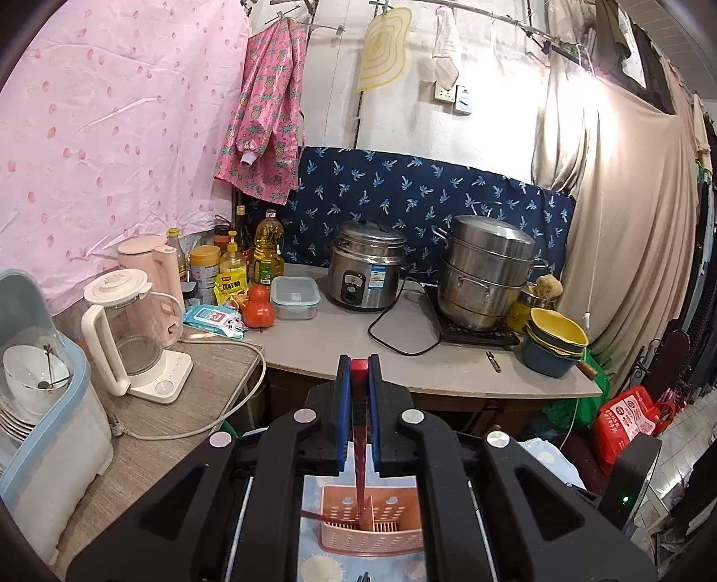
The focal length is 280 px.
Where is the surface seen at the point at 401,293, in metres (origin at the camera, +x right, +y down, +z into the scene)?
(0.170, 0.012, 1.087)

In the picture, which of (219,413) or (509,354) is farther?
(509,354)

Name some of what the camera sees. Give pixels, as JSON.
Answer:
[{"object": "caddy", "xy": [372, 521]}]

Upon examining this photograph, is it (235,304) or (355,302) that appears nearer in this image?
(235,304)

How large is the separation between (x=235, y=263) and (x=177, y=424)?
508mm

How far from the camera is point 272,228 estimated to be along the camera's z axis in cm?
85.2

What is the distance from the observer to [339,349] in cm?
70.2

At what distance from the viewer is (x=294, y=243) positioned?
1169 mm

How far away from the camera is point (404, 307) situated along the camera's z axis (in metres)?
0.979

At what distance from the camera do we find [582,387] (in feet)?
2.063

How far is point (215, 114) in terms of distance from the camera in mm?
715

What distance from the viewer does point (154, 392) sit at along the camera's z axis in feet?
1.253

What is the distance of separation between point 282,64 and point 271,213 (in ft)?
1.833

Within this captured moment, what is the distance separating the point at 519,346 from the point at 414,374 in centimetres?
45.1

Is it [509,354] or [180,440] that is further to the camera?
[509,354]

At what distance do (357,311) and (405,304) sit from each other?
0.671 ft

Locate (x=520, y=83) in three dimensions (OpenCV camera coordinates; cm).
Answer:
(73.8, -94.8, 82.0)

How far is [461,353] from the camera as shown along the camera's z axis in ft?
2.479
